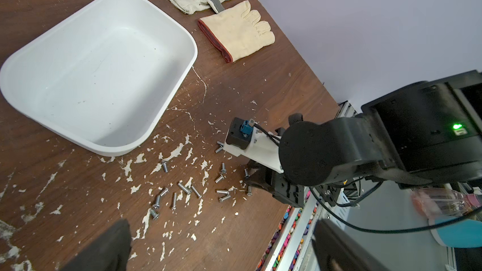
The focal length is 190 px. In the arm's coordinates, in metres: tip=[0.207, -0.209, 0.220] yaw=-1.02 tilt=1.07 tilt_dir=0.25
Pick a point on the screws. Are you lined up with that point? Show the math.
Screws: at (184, 187)
Going straight down, the gripper lands at: (147, 234)
Error right in the image ≈ 0.043 m
Error up in the image ≈ 0.059 m
Image right, in the arm's axes = (cos(yaw), sin(yaw)) = (cos(-1.02), sin(-1.02)) = (0.523, -0.852)
Image up, in the arm's axes = (-sin(yaw), cos(yaw)) = (0.852, 0.523)
Move = error right × image right + error up × image up = 0.043 × (0.523, -0.852) + 0.059 × (0.852, 0.523) = (0.073, -0.006) m
New position = tip + move = (0.207, -0.209) + (0.073, -0.006) = (0.280, -0.215) m
Distance to move = √(0.073² + (-0.006)²) = 0.073 m
Lined up (within 0.02 m)? 0.073 ≥ 0.02, so no
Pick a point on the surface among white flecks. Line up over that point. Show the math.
Surface among white flecks: at (172, 156)
Going straight down, the gripper lands at: (147, 234)
Error right in the image ≈ 0.020 m
Error up in the image ≈ 0.104 m
Image right, in the arm's axes = (cos(yaw), sin(yaw)) = (cos(-1.02), sin(-1.02)) = (0.523, -0.852)
Image up, in the arm's axes = (-sin(yaw), cos(yaw)) = (0.852, 0.523)
Move = error right × image right + error up × image up = 0.020 × (0.523, -0.852) + 0.104 × (0.852, 0.523) = (0.099, 0.037) m
New position = tip + move = (0.207, -0.209) + (0.099, 0.037) = (0.306, -0.172) m
Distance to move = √(0.099² + 0.037²) = 0.106 m
Lined up before the move (within 0.02 m)? 0.106 ≥ 0.02, so no
